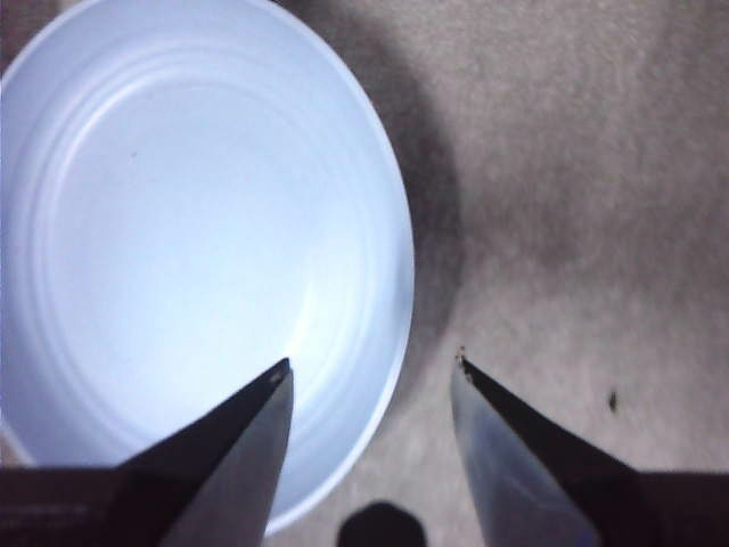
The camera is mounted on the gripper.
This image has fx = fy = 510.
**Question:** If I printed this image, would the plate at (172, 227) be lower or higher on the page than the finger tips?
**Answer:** higher

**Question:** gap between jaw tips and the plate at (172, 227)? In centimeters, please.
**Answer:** 12.7

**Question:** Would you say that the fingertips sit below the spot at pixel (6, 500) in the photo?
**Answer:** no

